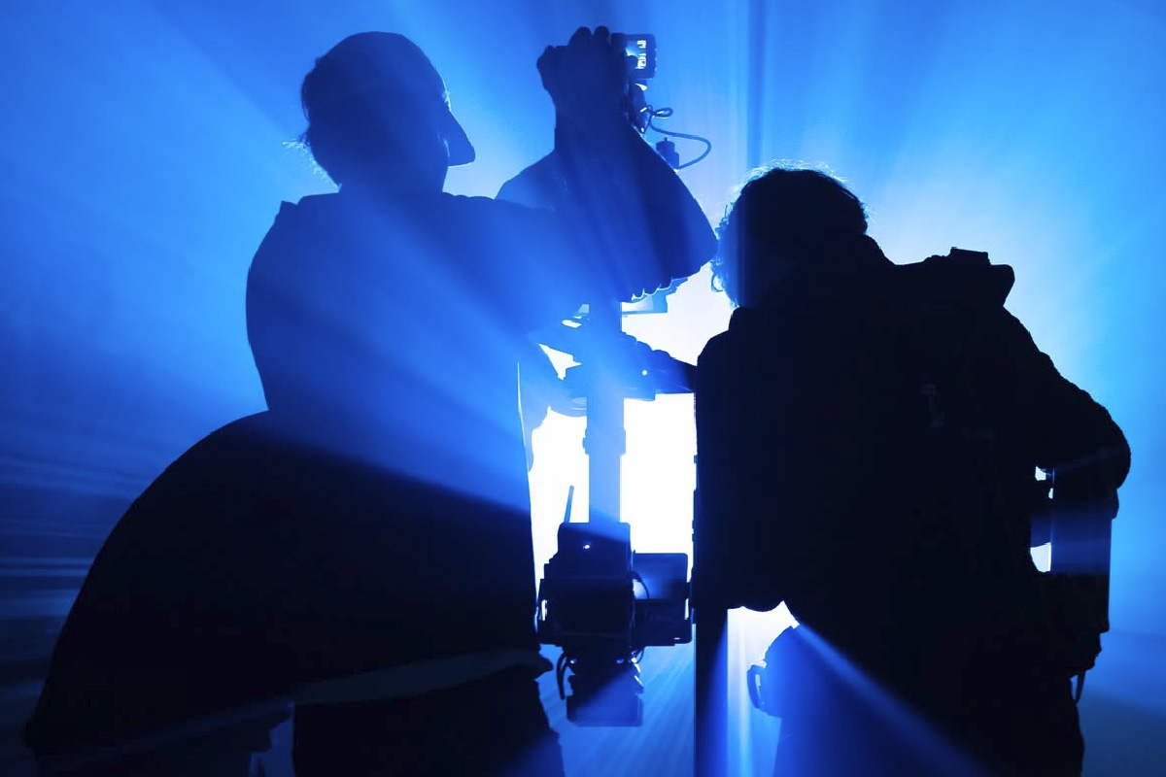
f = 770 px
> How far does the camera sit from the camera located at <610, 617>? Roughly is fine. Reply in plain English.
It's roughly 1224 mm from the lens.
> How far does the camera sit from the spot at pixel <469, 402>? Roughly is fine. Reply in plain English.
It's roughly 1170 mm from the lens.
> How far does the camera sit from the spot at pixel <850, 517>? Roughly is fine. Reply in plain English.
It's roughly 1247 mm from the lens.
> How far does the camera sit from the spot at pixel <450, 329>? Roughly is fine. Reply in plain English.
It's roughly 1183 mm from the lens.
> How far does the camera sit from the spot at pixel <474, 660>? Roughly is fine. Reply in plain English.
It's roughly 1074 mm from the lens.
